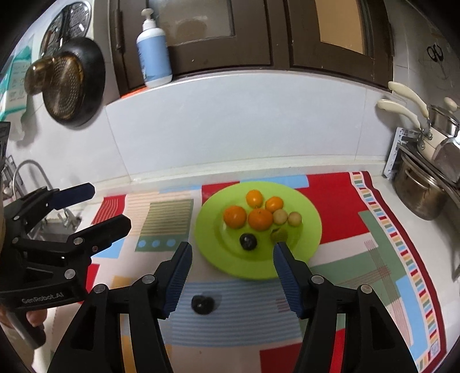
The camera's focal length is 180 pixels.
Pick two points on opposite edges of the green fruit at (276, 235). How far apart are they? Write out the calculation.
Real size: about 2.7 cm
Opposite edges: (270, 237), (287, 233)
Apparent size = sqrt((287 - 270)^2 + (237 - 233)^2) = 17 px
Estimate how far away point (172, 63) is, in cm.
28.5
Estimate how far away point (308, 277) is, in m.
0.08
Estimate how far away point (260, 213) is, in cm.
28.4
